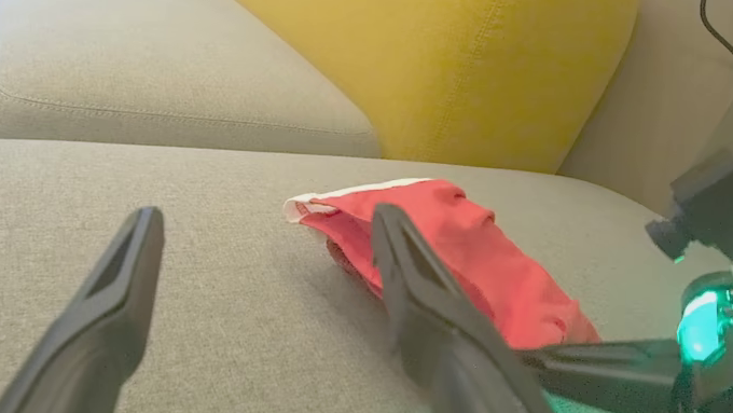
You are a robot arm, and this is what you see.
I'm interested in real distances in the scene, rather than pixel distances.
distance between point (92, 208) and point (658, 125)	32.4 inches
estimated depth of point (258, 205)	15.8 inches
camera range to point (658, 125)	34.0 inches
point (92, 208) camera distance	12.8 inches
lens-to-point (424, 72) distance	31.5 inches
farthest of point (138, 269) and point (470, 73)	point (470, 73)
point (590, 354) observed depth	10.9 inches
